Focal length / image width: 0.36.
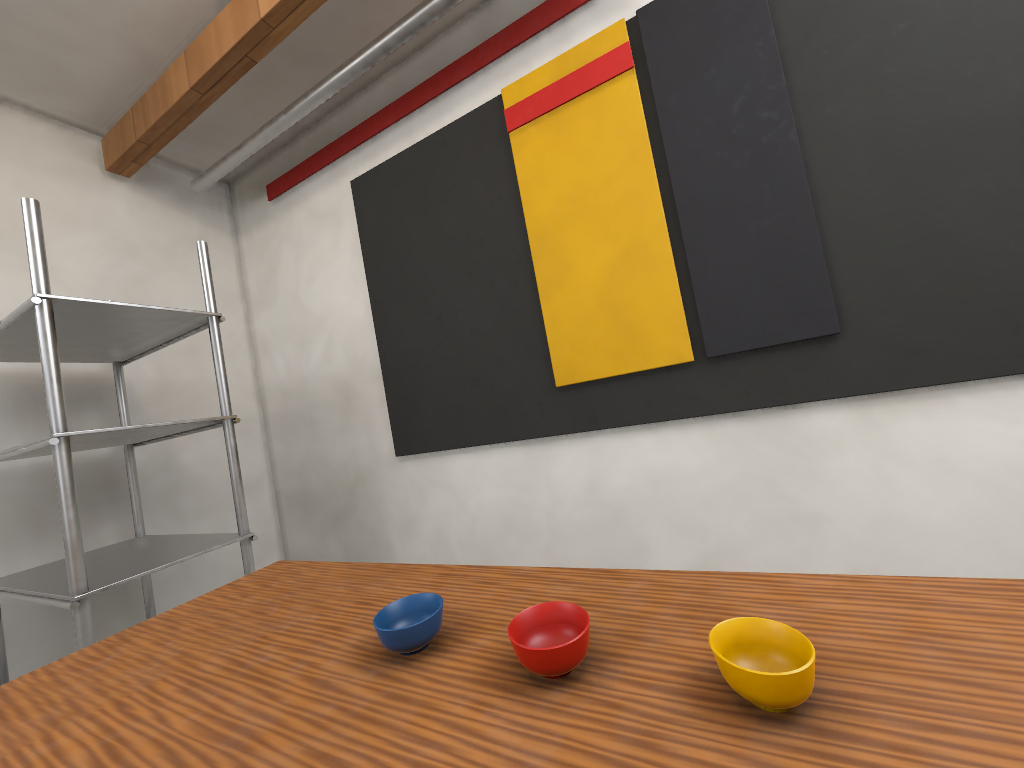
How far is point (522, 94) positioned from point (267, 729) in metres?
2.037

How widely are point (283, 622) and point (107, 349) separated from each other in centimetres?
173.3

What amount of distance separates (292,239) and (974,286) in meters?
2.988

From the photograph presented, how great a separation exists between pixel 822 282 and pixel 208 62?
8.046ft

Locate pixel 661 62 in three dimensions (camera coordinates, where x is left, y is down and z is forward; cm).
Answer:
(-53.4, -114.9, 142.9)

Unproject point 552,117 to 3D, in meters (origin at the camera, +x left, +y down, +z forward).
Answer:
(-0.164, -1.077, 1.616)

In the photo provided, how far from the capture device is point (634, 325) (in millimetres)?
1505

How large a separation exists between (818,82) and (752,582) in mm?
1527

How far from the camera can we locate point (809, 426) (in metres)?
1.318

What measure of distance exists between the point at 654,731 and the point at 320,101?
7.948 feet

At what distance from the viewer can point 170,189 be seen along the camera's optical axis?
2.376m

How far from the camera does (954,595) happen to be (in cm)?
47.6

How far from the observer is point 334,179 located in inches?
88.40

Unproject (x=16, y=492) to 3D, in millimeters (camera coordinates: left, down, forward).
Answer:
(2060, 451, 1662)

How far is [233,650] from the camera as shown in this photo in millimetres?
658

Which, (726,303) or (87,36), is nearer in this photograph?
(726,303)

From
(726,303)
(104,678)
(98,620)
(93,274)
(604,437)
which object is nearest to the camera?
(104,678)

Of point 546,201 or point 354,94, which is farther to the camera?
point 354,94

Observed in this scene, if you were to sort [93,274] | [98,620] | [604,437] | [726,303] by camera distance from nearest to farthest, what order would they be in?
[726,303] → [604,437] → [98,620] → [93,274]

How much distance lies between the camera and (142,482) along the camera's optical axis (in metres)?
2.022

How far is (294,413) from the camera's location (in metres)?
2.475

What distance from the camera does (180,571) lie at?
2092mm
